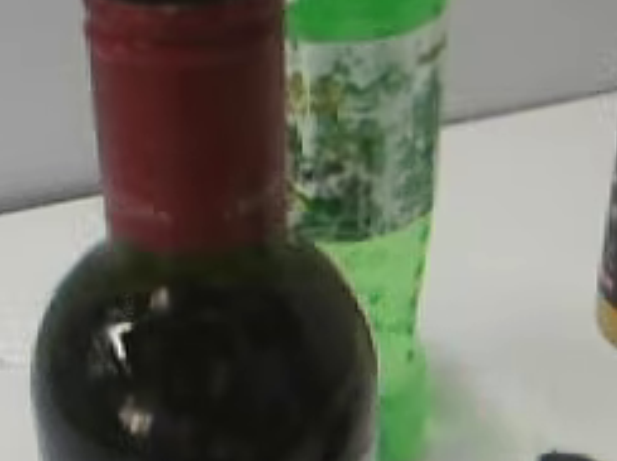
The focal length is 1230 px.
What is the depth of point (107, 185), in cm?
19.0
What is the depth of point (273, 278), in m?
0.19
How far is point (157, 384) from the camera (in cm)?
18.6
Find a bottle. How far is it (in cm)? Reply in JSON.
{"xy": [207, 366], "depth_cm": 18.5}
